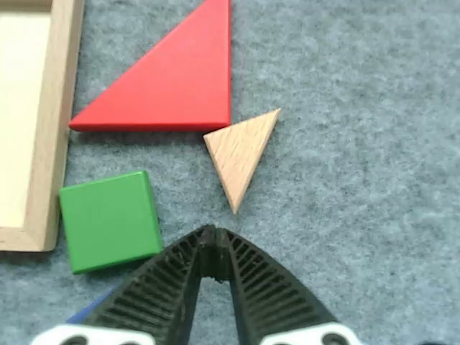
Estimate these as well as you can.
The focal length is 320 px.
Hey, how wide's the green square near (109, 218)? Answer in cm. roughly 3.6 cm
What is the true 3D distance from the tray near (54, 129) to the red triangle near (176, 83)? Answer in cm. roughly 5.4 cm
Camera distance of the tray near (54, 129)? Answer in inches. roughly 5.3 in
